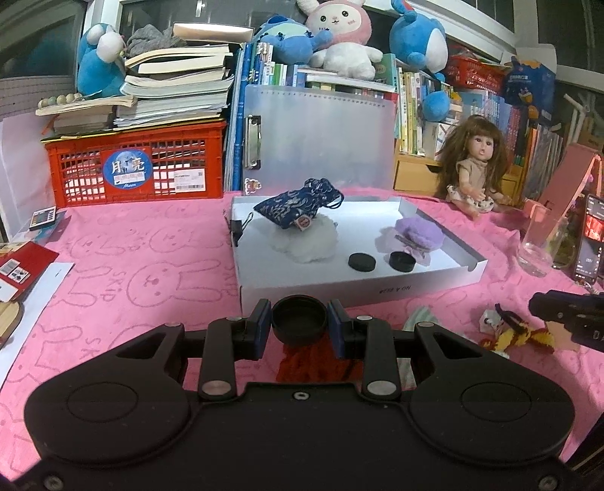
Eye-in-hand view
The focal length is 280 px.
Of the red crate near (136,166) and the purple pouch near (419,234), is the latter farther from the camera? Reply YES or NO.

NO

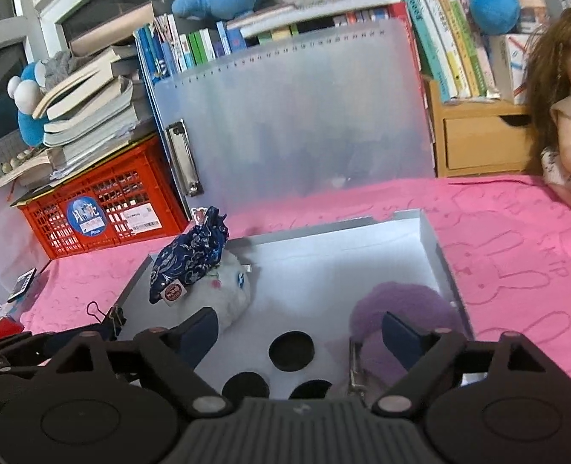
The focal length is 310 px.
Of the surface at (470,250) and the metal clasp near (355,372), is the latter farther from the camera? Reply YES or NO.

NO

